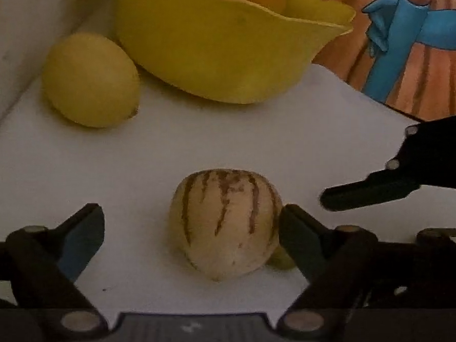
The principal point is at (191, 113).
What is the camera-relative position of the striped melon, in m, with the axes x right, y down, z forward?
(0.013, 0.039, 0.149)
